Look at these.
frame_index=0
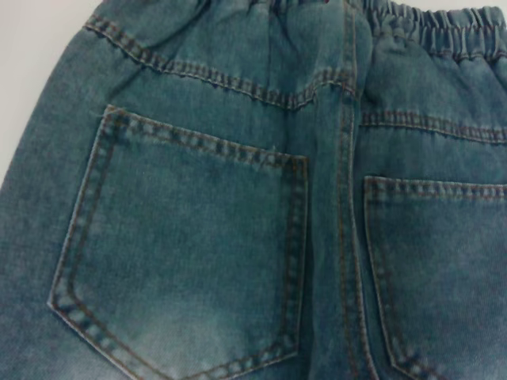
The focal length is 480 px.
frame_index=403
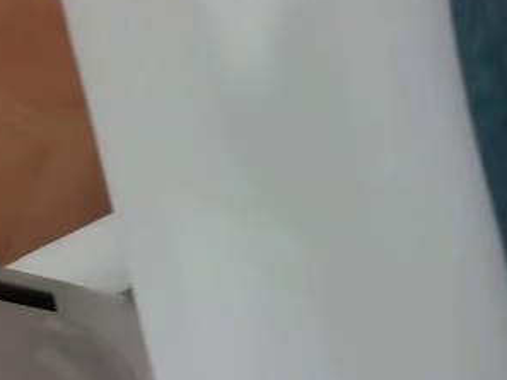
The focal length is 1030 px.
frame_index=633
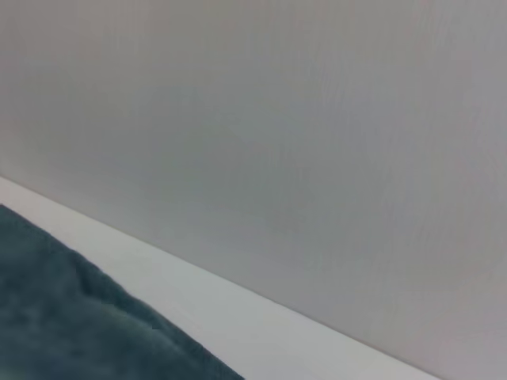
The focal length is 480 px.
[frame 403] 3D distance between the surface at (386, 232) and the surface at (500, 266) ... 3.3 cm
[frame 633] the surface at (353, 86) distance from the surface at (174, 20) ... 13.9 cm
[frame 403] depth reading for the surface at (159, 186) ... 32.5 cm
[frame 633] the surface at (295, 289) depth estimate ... 37.4 cm
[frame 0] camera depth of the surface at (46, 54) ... 26.0 cm
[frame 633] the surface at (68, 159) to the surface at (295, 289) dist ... 24.0 cm
